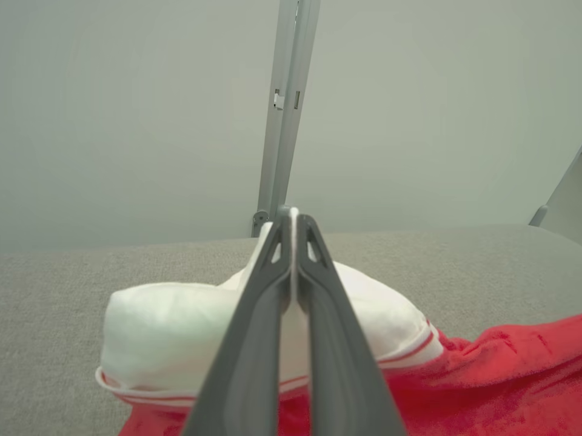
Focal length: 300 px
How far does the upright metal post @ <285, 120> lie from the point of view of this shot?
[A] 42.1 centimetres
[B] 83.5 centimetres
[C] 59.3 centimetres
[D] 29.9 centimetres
C
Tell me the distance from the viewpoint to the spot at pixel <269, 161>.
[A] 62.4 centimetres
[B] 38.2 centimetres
A
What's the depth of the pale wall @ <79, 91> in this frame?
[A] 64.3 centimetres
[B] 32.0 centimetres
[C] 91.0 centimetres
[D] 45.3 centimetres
D
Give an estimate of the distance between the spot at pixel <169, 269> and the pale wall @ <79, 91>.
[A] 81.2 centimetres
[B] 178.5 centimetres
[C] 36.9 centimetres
C
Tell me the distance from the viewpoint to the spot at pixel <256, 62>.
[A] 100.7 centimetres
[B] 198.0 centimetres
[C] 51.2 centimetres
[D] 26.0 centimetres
C
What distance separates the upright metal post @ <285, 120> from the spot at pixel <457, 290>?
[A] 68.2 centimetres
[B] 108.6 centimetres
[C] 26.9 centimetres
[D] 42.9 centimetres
D
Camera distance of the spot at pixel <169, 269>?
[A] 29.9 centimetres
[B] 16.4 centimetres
A
